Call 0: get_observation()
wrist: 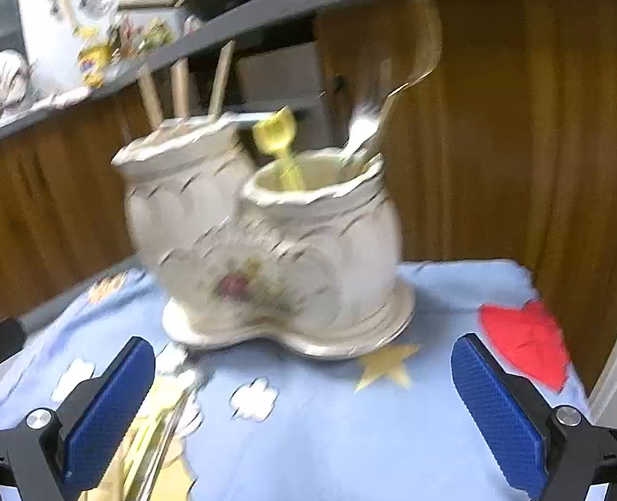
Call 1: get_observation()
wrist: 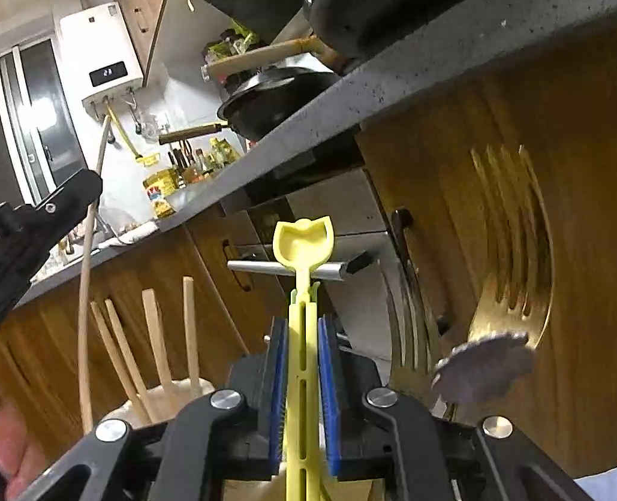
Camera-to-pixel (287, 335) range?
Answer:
11.3 cm
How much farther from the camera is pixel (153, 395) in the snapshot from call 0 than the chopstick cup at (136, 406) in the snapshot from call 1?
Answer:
5.9 cm
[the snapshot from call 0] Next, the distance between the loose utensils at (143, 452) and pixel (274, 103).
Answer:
53.3 cm
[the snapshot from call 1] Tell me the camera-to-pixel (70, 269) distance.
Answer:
108.6 cm
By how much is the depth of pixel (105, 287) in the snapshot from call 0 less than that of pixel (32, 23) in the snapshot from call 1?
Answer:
105.4 cm
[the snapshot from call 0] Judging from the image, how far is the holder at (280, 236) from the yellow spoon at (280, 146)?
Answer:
6.9 cm
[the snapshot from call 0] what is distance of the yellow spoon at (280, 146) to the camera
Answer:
22.6 cm
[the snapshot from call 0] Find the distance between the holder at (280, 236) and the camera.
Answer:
18.9 cm
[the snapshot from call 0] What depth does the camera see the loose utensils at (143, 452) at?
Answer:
18.0 cm
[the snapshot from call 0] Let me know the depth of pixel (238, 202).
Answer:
20.7 cm
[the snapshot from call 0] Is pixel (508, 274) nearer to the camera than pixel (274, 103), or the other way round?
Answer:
pixel (508, 274)
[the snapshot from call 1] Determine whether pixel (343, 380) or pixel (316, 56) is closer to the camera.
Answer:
pixel (343, 380)
